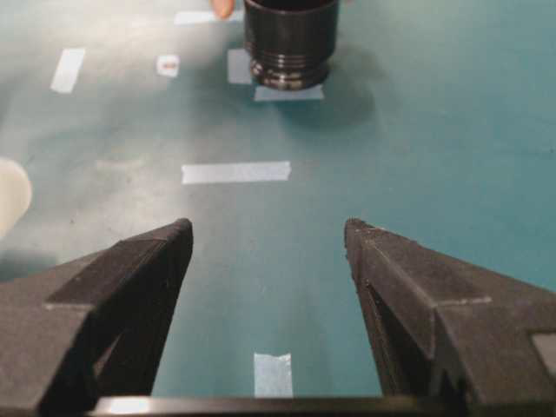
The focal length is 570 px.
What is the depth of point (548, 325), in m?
0.082
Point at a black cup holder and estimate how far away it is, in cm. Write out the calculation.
Pixel: (290, 39)
Edge pixels: (245, 45), (334, 45)
Span in the image = 334 - 245 = 89 px
Real span ≈ 6.9 cm
Depth = focal length * real span / span in the image = 570 * 6.9 / 89 = 44.2 cm
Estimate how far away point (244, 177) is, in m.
0.368
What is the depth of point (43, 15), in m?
0.515
